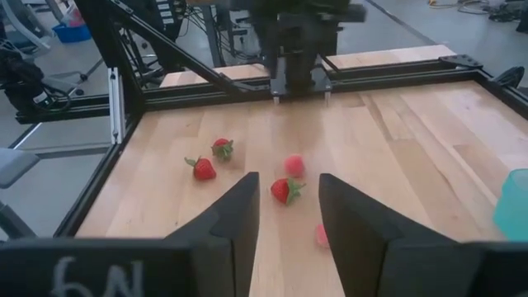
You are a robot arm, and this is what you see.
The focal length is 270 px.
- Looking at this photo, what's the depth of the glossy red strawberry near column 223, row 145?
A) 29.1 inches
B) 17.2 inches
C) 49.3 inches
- B
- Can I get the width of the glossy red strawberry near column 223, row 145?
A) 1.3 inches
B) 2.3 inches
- A
